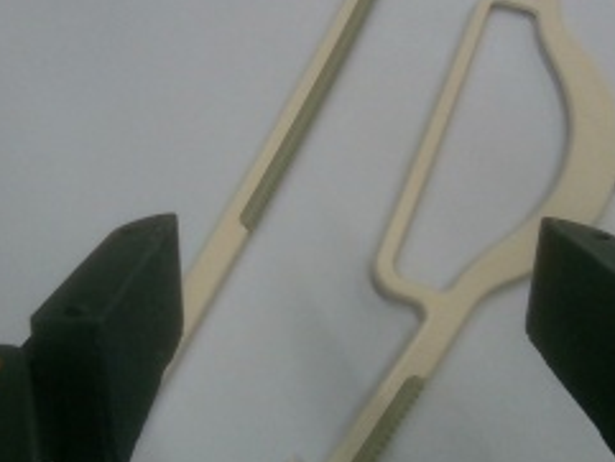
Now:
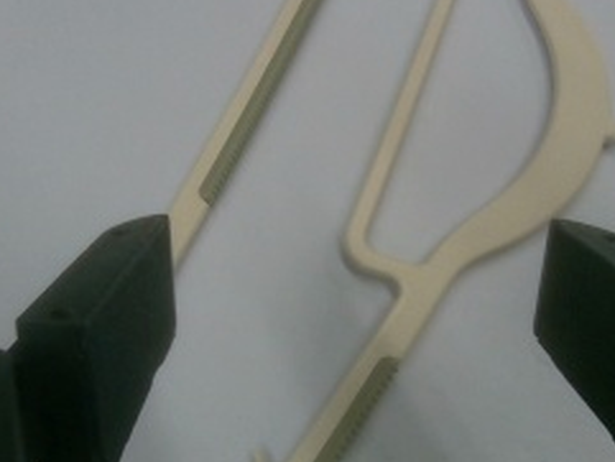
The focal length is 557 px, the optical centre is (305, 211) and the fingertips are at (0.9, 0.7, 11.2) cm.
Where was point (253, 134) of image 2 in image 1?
[290, 165]
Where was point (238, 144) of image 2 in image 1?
[276, 174]
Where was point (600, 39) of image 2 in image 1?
[614, 84]
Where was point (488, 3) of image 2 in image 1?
[508, 49]
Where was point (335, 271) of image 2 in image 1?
[365, 296]
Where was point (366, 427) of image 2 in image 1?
[394, 440]
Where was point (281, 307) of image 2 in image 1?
[315, 328]
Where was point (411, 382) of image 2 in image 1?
[436, 400]
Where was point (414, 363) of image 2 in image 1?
[439, 382]
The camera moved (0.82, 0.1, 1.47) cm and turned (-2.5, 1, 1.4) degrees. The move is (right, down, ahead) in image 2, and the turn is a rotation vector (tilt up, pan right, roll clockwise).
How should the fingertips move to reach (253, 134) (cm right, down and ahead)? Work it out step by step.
Match in image 1: (290, 165)
Lens distortion: small
With the camera's turn undone = (290, 165) rotated by (2.5, -1, -1.4) degrees = (279, 141)
Disparity in x = 279 − 253 = 26 px
Pixels from centre = 279 − 305 = -26 px
Depth = (focal length × move right − pixels from centre × move ahead) / disparity = (557 × 0.82 − (-26) × 1.47) / 26 = (456.74 − (-38.22)) / 26 = 494.96 / 26 = 19.0 cm
Right of the camera = (x − centre x) × depth / focal length = (253 − 305) × 19.0 / 557 = -1.8 cm
Down from the camera = (y − centre y) × depth / focal length = (134 − 211) × 19.0 / 557 = -2.6 cm
Offset = (right, down, depth) − fingertips = (-1.8, -2.6, 19.0) − (0.9, 0.7, 11.2) = (-2.7, -3.3, 7.8) cm
Is that point where the fingertips would close? no
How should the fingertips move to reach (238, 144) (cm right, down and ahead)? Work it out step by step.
Match in image 1: (276, 174)
Lens distortion: small
With the camera's turn undone = (276, 174) rotated by (2.5, -1, -1.4) degrees = (265, 150)
Disparity in x = 265 − 238 = 27 px
Pixels from centre = 265 − 305 = -40 px
Depth = (focal length × move right − pixels from centre × move ahead) / disparity = (557 × 0.82 − (-40) × 1.47) / 27 = (456.74 − (-58.8)) / 27 = 515.54 / 27 = 19.1 cm
Right of the camera = (x − centre x) × depth / focal length = (238 − 305) × 19.1 / 557 = -2.3 cm
Down from the camera = (y − centre y) × depth / focal length = (144 − 211) × 19.1 / 557 = -2.3 cm
Offset = (right, down, depth) − fingertips = (-2.3, -2.3, 19.1) − (0.9, 0.7, 11.2) = (-3.2, -3.0, 7.9) cm
Is that point where the fingertips would close? no
